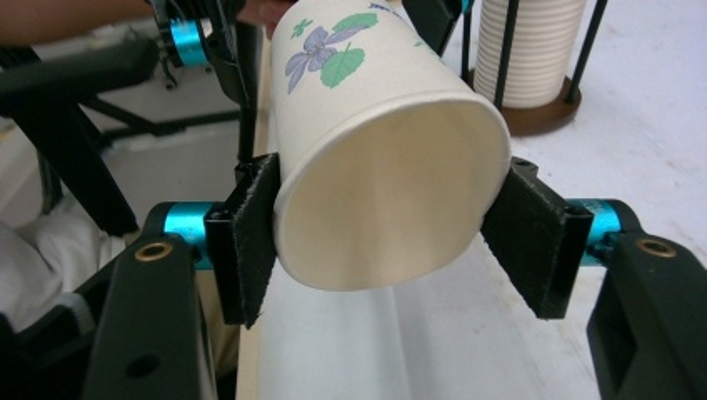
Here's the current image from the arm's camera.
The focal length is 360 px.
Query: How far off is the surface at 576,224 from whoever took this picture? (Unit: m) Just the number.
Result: 0.073
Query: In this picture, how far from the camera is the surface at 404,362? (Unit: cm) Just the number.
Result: 19.0
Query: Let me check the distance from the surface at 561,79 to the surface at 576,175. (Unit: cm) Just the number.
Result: 8.9
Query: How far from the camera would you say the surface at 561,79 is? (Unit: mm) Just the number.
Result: 295
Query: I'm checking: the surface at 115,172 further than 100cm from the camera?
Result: Yes.
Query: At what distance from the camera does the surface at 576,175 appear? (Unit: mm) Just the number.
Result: 260
